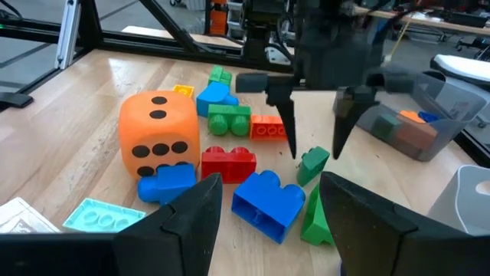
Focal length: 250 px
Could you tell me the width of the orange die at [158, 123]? ~0.08 m
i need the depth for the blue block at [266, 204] ~0.25 m
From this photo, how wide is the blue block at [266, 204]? ~0.06 m
